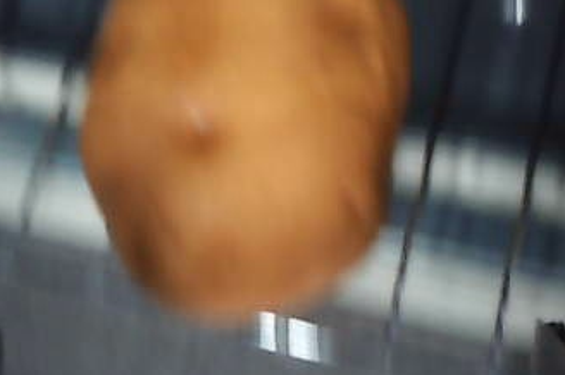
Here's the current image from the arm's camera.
How far forward must the end effector still travel before its fingertips come level with the round orange-brown potato? Use centimetres. Leave out the unit.
Answer: 2
What left-right and up-down translation of the end effector aligns it with the round orange-brown potato, leaving depth alone? Use centimetres. Leave out the unit. Use signs: + is right and up.
Answer: [-1, 4]
